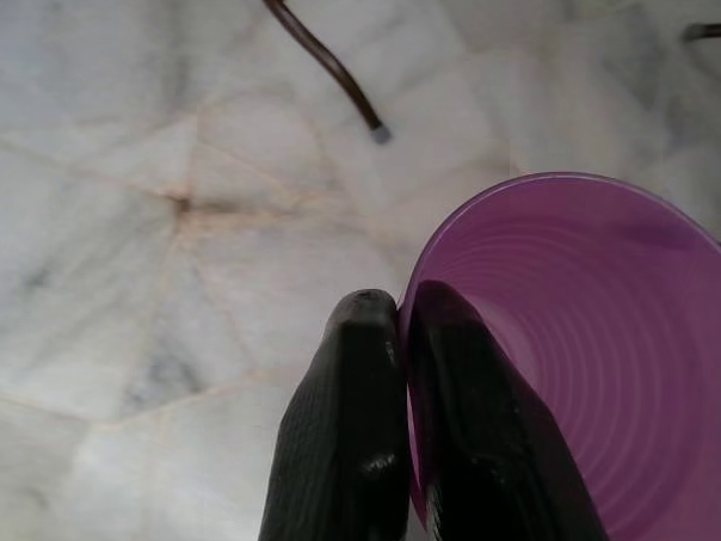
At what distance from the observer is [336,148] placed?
750 mm

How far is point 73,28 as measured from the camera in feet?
2.61

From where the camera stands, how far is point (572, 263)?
0.413ft

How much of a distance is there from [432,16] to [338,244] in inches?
17.57

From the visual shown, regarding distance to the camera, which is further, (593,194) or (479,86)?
(479,86)

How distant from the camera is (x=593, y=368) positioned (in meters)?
0.14

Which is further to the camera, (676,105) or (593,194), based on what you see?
(676,105)

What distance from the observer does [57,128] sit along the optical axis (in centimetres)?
75.5

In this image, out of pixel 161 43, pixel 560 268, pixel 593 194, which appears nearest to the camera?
pixel 593 194

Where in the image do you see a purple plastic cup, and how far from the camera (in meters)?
(584,344), 0.139 meters

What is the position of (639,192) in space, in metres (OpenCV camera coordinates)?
(0.062, -0.017, 0.106)

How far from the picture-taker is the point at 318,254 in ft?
2.28

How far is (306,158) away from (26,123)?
1.482 feet

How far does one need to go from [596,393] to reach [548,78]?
816mm

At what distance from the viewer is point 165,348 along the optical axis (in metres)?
0.65

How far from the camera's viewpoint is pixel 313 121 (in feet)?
2.49

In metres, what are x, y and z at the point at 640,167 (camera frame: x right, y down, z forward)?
(0.473, -0.173, 0.809)
